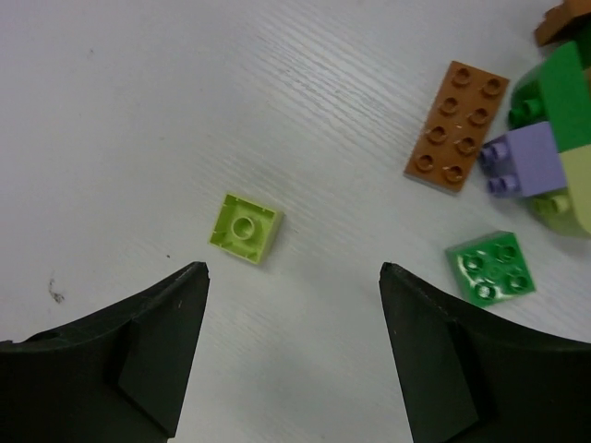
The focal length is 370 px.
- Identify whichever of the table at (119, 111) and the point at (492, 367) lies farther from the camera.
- the table at (119, 111)
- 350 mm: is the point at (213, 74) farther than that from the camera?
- no
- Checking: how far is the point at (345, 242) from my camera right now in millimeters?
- 210 mm
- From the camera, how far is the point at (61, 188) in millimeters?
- 239 mm
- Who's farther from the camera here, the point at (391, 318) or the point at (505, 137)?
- the point at (505, 137)
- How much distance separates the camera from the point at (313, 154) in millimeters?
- 211 mm
